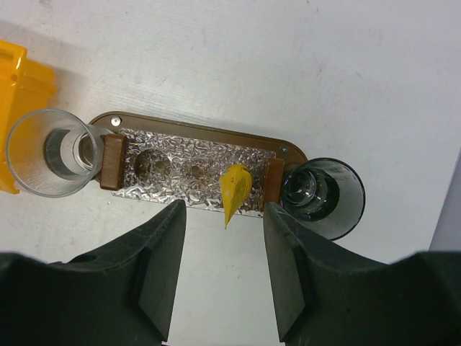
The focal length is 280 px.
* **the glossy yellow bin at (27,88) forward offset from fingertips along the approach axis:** 7.9 in.
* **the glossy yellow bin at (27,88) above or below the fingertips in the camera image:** Above.
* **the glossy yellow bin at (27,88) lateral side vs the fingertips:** Left.
